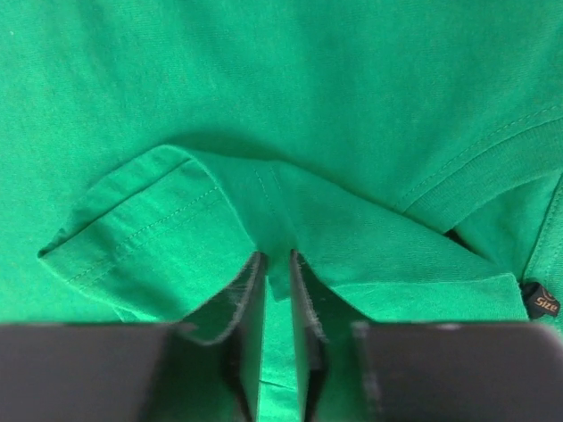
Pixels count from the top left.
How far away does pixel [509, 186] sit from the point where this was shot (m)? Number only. 0.126
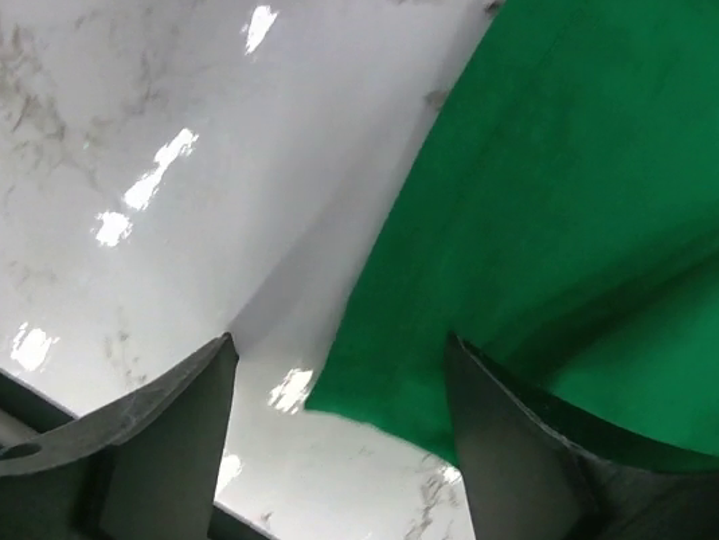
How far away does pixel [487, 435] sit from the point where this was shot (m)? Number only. 0.107
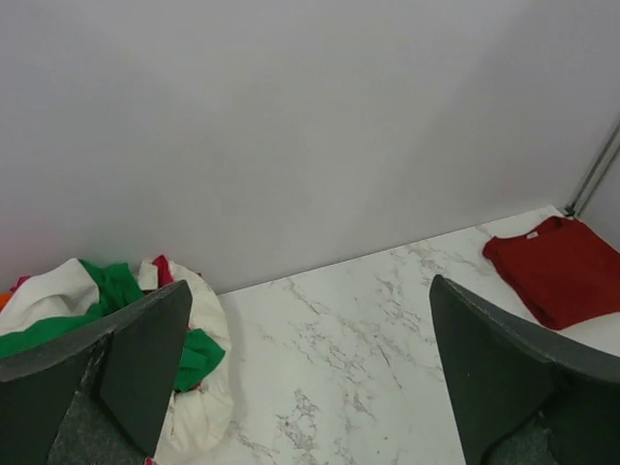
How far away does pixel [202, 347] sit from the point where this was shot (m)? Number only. 0.558
